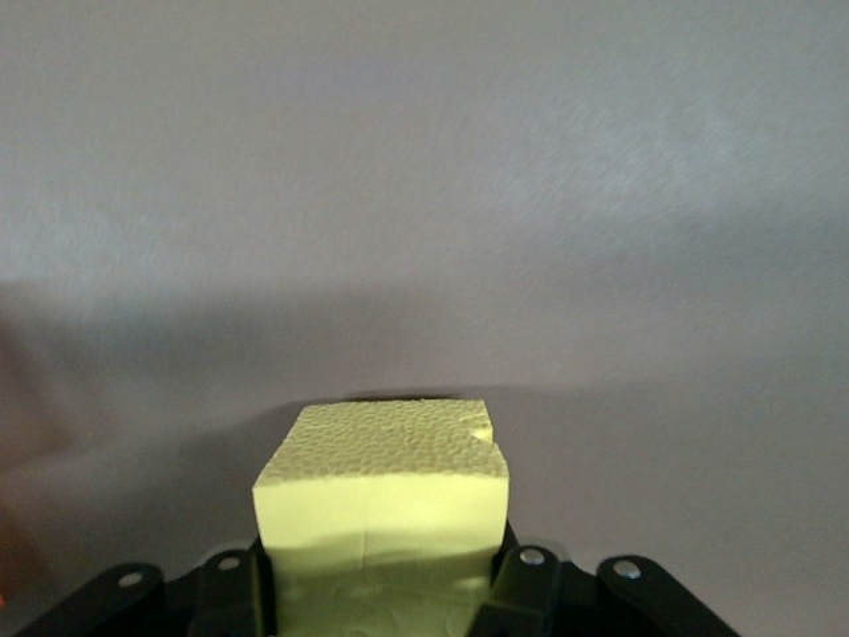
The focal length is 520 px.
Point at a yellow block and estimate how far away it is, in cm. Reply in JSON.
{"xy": [381, 496], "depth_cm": 11.4}
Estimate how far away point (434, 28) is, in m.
0.174
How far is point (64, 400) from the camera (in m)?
0.188
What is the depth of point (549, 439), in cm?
19.4
